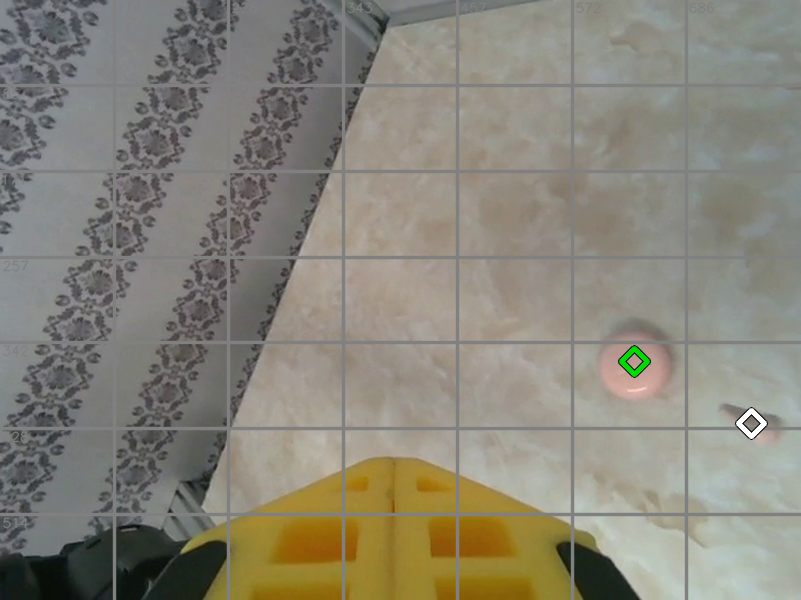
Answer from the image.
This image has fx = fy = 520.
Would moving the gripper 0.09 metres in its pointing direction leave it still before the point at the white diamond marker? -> Yep
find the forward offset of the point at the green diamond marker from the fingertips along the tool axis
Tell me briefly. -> 0.244 metres in the pointing direction.
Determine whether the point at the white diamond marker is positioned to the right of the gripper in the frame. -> Yep
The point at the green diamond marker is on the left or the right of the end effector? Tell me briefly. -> Right, judging by the image.
